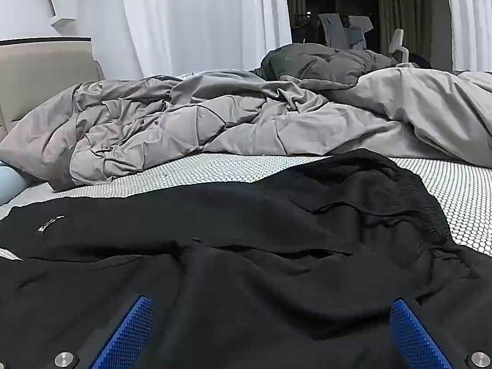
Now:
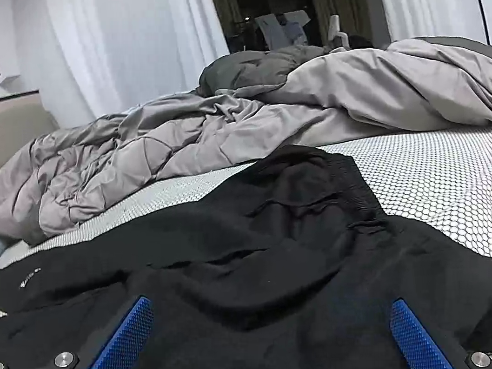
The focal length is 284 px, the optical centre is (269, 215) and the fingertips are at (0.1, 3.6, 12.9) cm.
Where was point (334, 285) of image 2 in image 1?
[428, 307]
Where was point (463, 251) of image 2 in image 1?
out of view
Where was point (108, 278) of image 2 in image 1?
[154, 246]
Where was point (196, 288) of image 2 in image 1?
[268, 281]
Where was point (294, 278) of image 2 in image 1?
[381, 291]
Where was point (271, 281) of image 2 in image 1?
[357, 291]
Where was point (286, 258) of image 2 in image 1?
[370, 268]
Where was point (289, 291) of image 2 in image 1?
[379, 306]
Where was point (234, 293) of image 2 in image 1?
[313, 295]
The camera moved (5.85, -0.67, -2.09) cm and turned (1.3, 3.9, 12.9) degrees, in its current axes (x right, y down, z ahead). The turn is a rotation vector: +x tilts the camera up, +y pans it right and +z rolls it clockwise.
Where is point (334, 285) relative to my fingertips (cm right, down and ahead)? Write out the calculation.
In image 1: (428, 307)
Lens distortion: too large to triangulate
Depth by eye ≈ 17.9 cm
Right of the camera ≈ 4.2 cm
Down from the camera ≈ 4.6 cm
Offset = (right, down, depth) − fingertips = (4.2, 4.6, 17.9) − (0.1, 3.6, 12.9) = (4.1, 1.0, 5.0) cm
Between the fingers? no
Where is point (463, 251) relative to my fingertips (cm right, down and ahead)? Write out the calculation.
In image 1: out of view, so can't triangulate
Depth by eye ≈ 14.8 cm
Right of the camera ≈ 12.2 cm
Down from the camera ≈ 2.3 cm
Offset = (right, down, depth) − fingertips = (12.2, 2.3, 14.8) − (0.1, 3.6, 12.9) = (12.1, -1.3, 1.9) cm
Between the fingers? no
